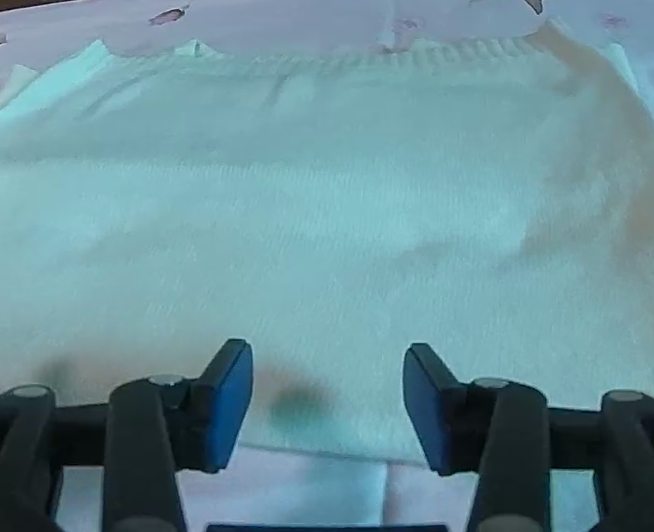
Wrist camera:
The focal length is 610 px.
Tell me how far into the scene the white knit sweater @ (295, 226) sits, measured from the camera. (in centimetres) Reply in plain English. Relative to the camera, the white knit sweater @ (295, 226) sits at a depth of 26.1 centimetres.
Tell me how far into the scene pixel (223, 188) sits, measured from the camera. (in centimetres) Reply in plain English. Relative to the camera, pixel (223, 188) sits at a depth of 28.6 centimetres.
Tell me how far into the scene pixel (302, 320) sits, measured from the camera. (in centimetres) Reply in plain English. Relative to the camera, pixel (302, 320) sits at a depth of 22.2 centimetres.
Tell me how far into the scene pixel (626, 373) sits, measured from the camera. (in centimetres) Reply in plain English. Relative to the camera, pixel (626, 373) sits at a depth of 18.6 centimetres.
Tell me how far into the scene pixel (378, 70) sits, measured from the camera. (in centimetres) Reply in plain English. Relative to the camera, pixel (378, 70) sits at a depth of 35.6 centimetres.
Tell me how far into the scene pixel (458, 7) sits, measured from the camera. (in centimetres) Reply in plain English. Relative to the camera, pixel (458, 7) sits at a depth of 43.9 centimetres.
What's the length of the vector from the white knit sweater @ (295, 226) to pixel (383, 131) in centimetres? Reply in plain English. From the white knit sweater @ (295, 226) to pixel (383, 131) it is 8.2 centimetres.
What's the depth to pixel (383, 131) in centimetres? Reply in plain English. From the viewpoint of this photo, pixel (383, 131) is 30.9 centimetres away.
